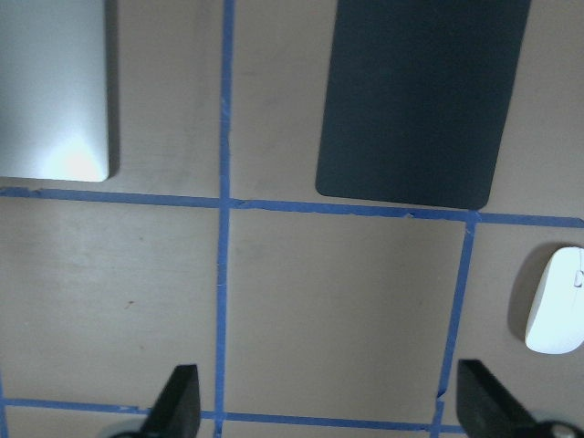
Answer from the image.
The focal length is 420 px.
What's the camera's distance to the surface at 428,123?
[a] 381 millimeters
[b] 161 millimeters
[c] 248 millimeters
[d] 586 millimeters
a
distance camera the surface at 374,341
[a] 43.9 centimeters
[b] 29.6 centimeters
a
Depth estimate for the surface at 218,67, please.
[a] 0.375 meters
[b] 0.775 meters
a
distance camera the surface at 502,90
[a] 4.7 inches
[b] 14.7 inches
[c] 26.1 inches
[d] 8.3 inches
b
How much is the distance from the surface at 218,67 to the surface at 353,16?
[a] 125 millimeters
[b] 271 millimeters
a
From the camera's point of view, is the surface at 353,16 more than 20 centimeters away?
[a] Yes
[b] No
a
